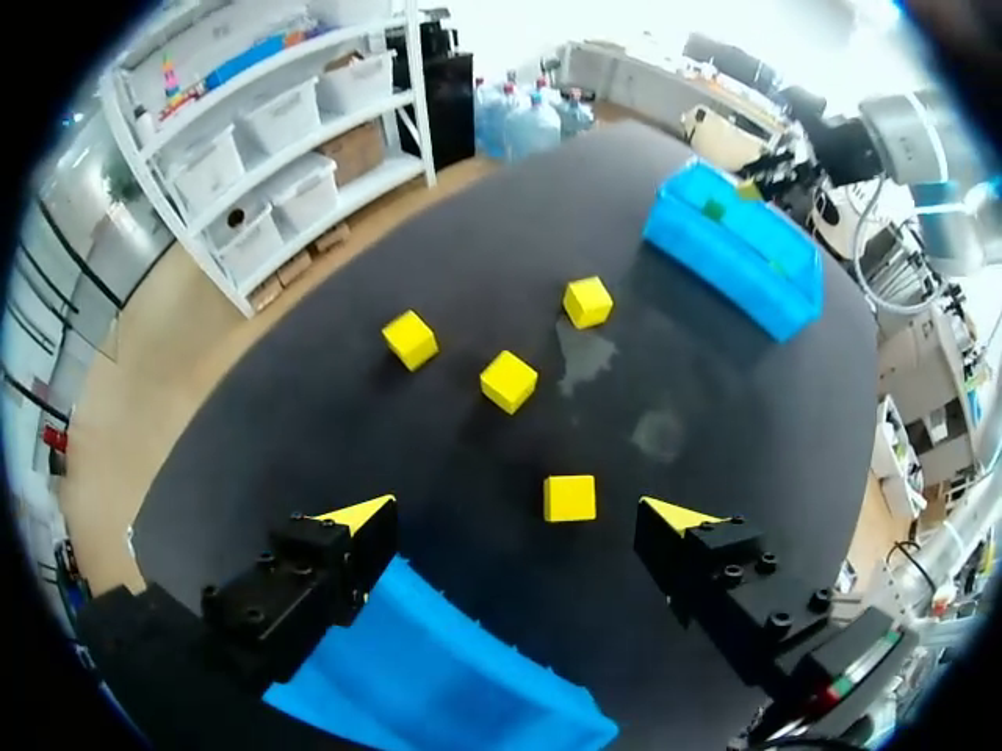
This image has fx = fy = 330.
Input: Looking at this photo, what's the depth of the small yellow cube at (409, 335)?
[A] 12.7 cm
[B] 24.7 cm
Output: B
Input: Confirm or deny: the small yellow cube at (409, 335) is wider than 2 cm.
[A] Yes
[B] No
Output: A
